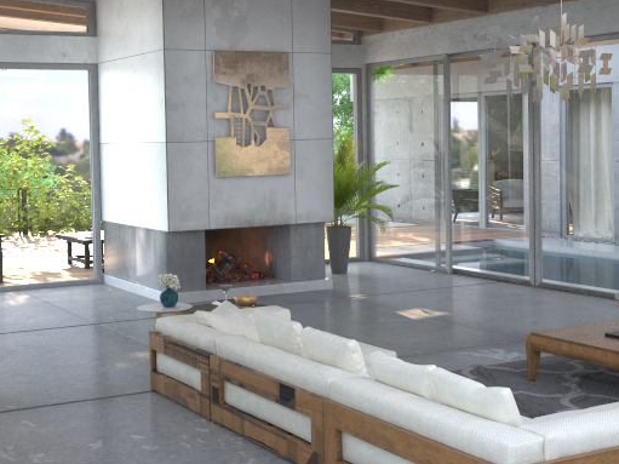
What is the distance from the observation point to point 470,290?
12045 mm

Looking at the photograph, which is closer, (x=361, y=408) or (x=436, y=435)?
(x=436, y=435)

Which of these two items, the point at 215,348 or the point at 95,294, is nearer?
the point at 215,348

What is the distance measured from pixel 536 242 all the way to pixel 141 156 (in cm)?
454

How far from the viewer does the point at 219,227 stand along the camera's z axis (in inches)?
455

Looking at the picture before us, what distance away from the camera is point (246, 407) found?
6217 mm

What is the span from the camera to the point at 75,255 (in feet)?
42.6

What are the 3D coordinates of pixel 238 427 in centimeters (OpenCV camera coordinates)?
(-42, 113, 628)

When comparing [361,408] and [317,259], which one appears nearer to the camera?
[361,408]

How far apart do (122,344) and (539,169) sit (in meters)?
5.36

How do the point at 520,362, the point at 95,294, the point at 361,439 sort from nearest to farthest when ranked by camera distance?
1. the point at 361,439
2. the point at 520,362
3. the point at 95,294

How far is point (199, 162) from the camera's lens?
37.4ft

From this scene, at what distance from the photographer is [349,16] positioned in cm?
1404

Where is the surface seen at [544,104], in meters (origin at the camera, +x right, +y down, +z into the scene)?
(2.61, -1.42, 11.96)

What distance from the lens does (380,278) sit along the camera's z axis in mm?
13193

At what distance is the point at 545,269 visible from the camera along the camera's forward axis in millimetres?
12122

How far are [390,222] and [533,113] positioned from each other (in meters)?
3.07

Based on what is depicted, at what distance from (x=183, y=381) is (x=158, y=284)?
4727mm

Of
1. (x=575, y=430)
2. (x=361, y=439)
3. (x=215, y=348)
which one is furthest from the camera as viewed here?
(x=215, y=348)

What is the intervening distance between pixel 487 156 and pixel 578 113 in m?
1.59

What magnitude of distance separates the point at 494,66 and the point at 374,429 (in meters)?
2.88

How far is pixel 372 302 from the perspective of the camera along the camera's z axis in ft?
37.0

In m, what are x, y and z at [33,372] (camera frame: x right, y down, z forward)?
(-2.09, 1.06, 8.11)
